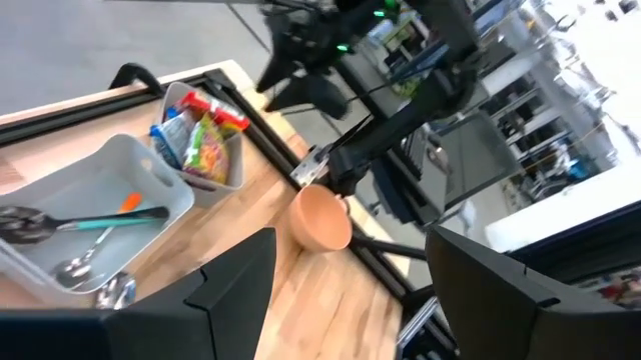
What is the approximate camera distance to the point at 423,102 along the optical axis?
0.600 m

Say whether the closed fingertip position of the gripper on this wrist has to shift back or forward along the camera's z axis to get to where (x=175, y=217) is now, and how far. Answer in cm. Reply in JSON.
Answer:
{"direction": "forward", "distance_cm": 35.4}

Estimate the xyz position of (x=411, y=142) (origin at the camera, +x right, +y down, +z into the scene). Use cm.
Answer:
(33.9, -15.7, 125.3)

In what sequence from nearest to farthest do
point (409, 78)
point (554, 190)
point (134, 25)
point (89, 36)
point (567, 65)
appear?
point (409, 78) → point (89, 36) → point (134, 25) → point (567, 65) → point (554, 190)

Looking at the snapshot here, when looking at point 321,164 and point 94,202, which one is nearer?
point 94,202

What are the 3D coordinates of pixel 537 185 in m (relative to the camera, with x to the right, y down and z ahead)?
(2.886, 0.034, 4.339)

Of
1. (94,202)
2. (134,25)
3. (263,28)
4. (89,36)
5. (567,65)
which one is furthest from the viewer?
(567,65)

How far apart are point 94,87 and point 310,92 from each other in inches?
62.13

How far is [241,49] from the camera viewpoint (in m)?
2.618

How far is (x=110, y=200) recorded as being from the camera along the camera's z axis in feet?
1.487

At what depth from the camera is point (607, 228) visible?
571 mm

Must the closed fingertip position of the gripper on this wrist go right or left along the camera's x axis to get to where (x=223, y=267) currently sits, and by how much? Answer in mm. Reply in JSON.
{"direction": "left", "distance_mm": 33}

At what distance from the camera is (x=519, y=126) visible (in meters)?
4.266

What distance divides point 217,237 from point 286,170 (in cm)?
25.7

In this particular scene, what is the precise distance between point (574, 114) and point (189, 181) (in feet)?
15.898

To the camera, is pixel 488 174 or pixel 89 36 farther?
pixel 488 174

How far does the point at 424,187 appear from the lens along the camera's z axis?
119.3cm

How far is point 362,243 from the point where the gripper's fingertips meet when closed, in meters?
0.682

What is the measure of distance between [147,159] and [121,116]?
0.147 m

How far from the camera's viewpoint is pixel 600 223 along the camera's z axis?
57.7 centimetres

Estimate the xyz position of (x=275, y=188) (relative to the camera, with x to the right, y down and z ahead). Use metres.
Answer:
(-0.105, 0.012, 0.720)

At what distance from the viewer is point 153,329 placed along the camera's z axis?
0.043 meters

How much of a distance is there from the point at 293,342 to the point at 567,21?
4852mm

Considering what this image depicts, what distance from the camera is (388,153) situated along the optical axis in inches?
45.21

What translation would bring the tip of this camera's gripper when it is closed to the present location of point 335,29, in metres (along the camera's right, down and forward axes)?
(0.004, -0.203, 0.277)

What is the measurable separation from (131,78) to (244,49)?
229.0 cm

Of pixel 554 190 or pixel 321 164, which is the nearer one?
pixel 321 164
